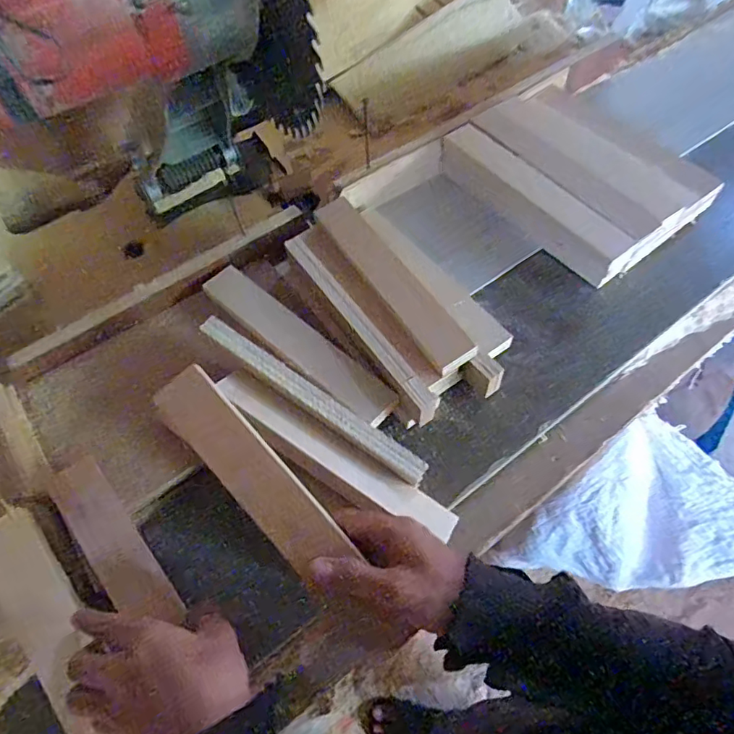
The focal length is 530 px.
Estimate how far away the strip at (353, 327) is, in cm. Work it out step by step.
Opposite edges: (290, 239), (427, 424)
Real size ≈ 22.2 cm
Size in pixels = √((427 - 290)² + (424 - 239)²) = 230 px
Depth = focal length · real size / size in pixels = 530 · 22.2 / 230 = 51.2 cm
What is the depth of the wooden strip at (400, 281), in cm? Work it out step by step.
Opposite edges: (327, 204), (461, 364)
Real size ≈ 21.1 cm
Size in pixels = √((461 - 327)² + (364 - 204)²) = 209 px
Depth = focal length · real size / size in pixels = 530 · 21.1 / 209 = 53.5 cm
